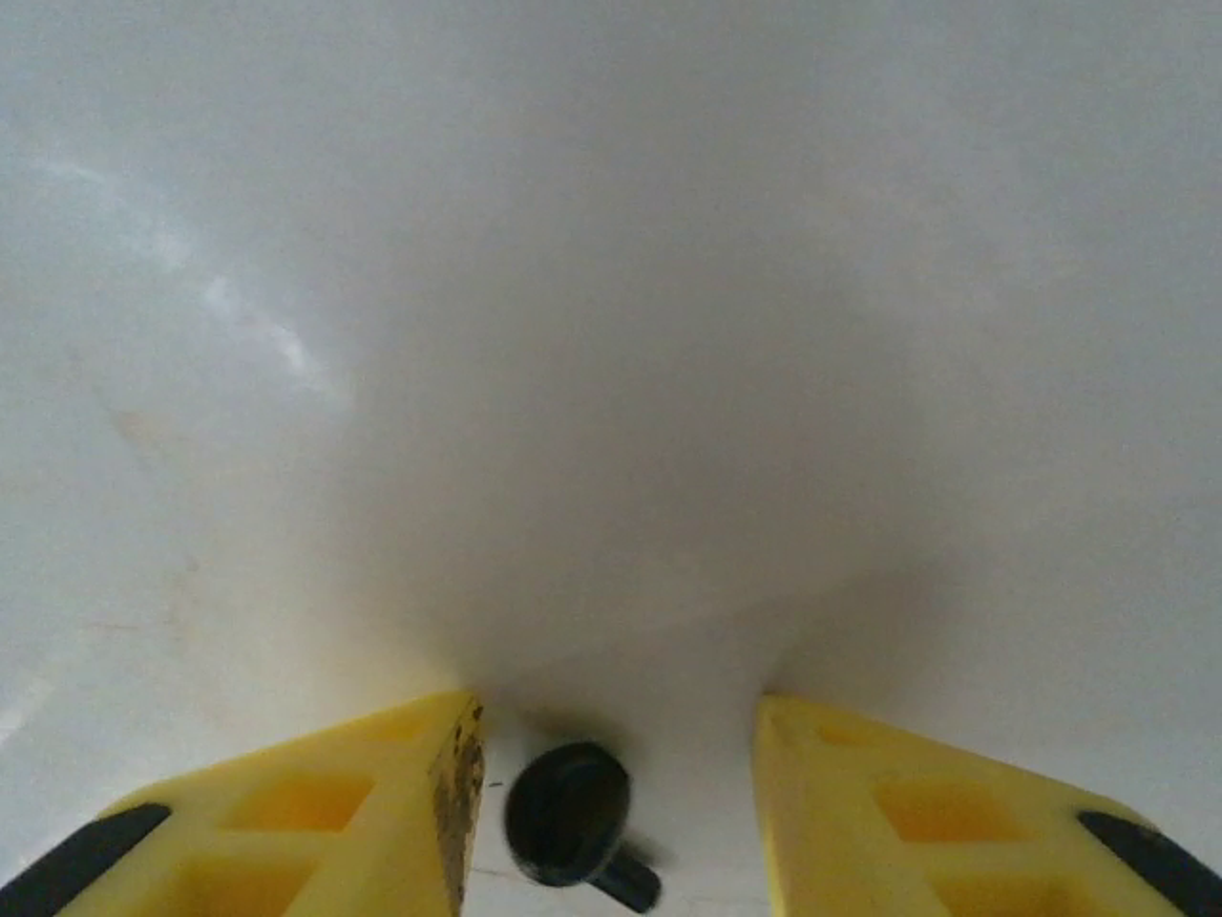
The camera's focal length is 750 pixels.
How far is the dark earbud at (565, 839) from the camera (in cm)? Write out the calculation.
Physical size ≈ 1.5 cm
Endpoints: (510, 855), (628, 821)
Size in pixels = √((628 − 510)² + (855 − 821)²) = 123 px
Depth = focal length × physical size ÷ size in pixels = 750 × 1.5 ÷ 123 = 9.1 cm
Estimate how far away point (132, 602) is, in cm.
8.6
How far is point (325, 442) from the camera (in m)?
0.075
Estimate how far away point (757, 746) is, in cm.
9.2
